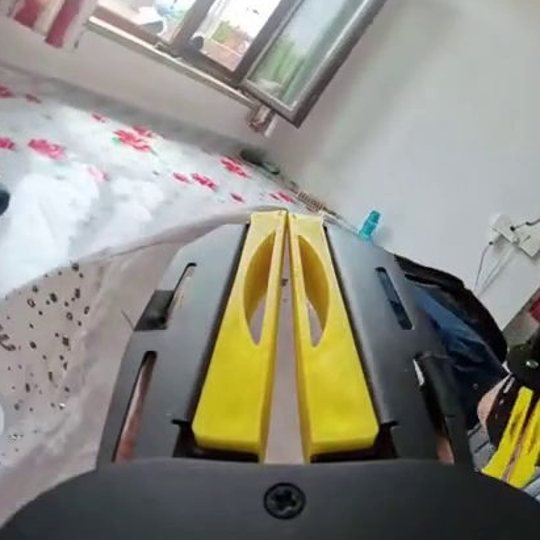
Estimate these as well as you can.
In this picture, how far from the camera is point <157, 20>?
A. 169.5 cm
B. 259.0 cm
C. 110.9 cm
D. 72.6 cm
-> A
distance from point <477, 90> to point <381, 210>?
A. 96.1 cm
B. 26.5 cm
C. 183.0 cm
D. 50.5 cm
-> A
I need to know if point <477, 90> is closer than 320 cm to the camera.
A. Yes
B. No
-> A
